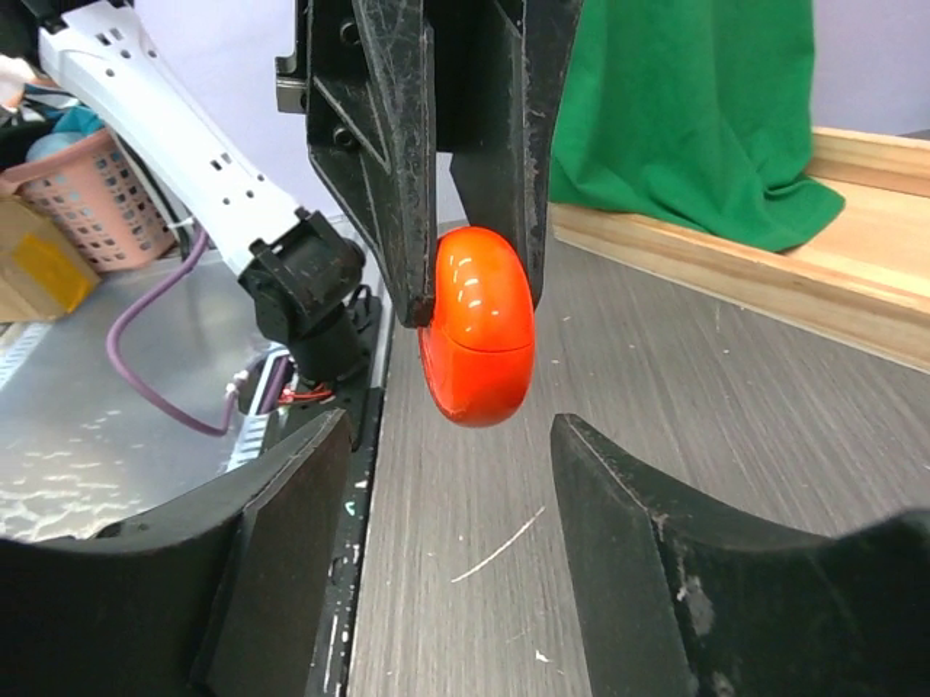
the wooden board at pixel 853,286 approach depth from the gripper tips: 21.5 centimetres
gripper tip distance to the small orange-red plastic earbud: 3.6 centimetres
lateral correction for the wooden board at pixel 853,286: Right by 28.5 centimetres
